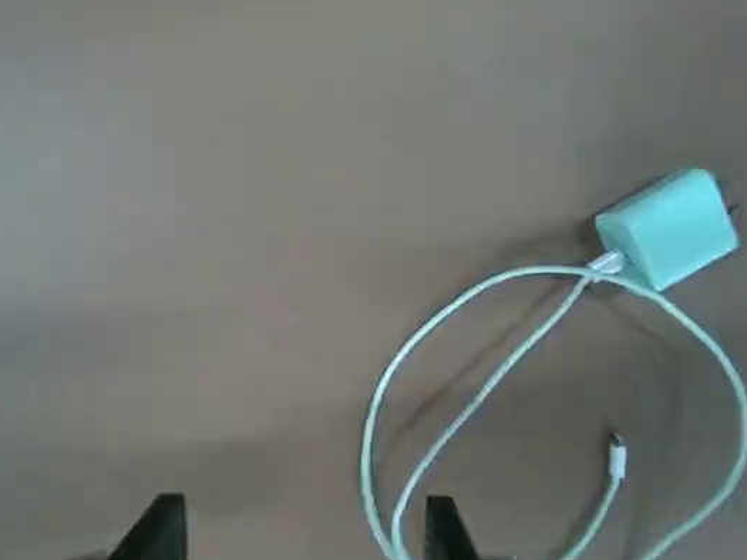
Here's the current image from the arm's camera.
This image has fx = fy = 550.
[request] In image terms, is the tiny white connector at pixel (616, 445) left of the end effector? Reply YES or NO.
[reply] NO
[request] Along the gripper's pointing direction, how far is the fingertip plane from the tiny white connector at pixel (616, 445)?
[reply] Roughly 12.8 cm
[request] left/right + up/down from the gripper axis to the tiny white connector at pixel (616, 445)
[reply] 15.1 cm to the right, then 2.2 cm down
